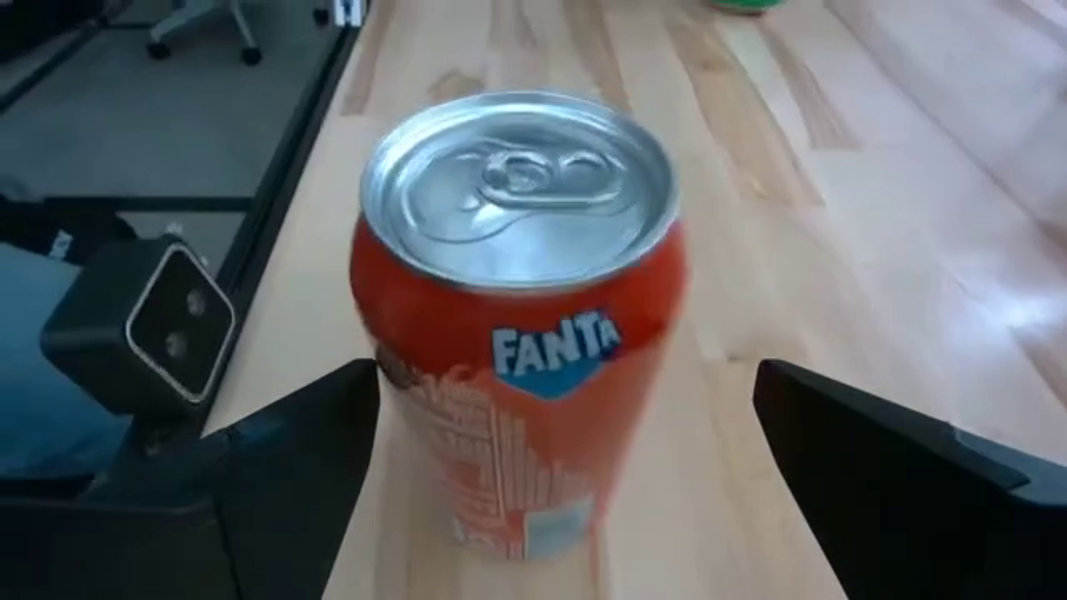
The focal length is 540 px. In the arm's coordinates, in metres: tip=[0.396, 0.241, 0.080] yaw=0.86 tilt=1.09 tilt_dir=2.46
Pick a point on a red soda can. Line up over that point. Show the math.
Red soda can: at (520, 249)
Going straight down, the gripper lands at: (582, 388)
Error right in the image ≈ -0.010 m
Error up in the image ≈ 0.002 m
Image right, in the arm's axes = (cos(yaw), sin(yaw)) = (cos(0.86), sin(0.86)) = (0.652, 0.758)
Image up, in the arm's axes = (-sin(yaw), cos(yaw)) = (-0.758, 0.652)
Move = error right × image right + error up × image up = -0.010 × (0.652, 0.758) + 0.002 × (-0.758, 0.652) = (-0.008, -0.006) m
Target = tip + move = (0.396, 0.241) + (-0.008, -0.006) = (0.388, 0.235) m
Length of the move = √((-0.008)² + (-0.006)²) = 0.010 m
Lined up before the move (within 0.02 m)? 0.010 < 0.02, so yes
